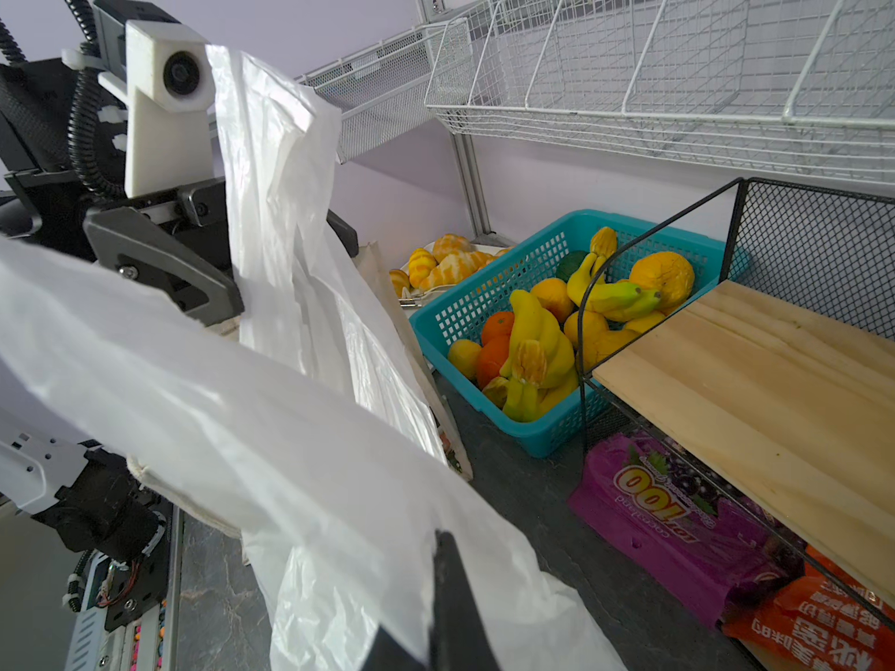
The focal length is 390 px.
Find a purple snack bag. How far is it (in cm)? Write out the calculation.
Position in the image: (693, 542)
Edges: (643, 566), (702, 497)
Span in the image = sqrt((702 - 643)^2 + (566 - 497)^2) = 91 px
Actual span ≈ 7.0 cm
Distance = focal length * actual span / span in the image = 390 * 7.0 / 91 = 30.0 cm
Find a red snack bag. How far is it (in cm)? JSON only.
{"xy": [808, 624], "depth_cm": 24.3}
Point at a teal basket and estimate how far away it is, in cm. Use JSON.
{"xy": [454, 319], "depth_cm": 58.4}
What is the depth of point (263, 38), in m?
0.621
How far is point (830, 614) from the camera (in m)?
0.243
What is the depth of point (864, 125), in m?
0.186
